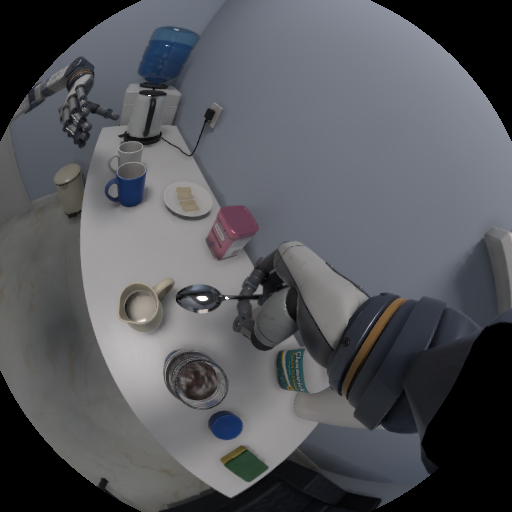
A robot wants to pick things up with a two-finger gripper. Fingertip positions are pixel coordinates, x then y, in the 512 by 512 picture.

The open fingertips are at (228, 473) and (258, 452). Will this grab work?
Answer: Yes

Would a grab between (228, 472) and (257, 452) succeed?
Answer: Yes

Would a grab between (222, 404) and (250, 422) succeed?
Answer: No

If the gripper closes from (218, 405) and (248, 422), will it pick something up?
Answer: No

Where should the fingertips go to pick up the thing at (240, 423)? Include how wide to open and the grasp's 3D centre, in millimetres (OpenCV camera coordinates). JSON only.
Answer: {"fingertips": [[208, 434], [239, 412]], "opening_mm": 84, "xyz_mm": [-63, 332, 211]}

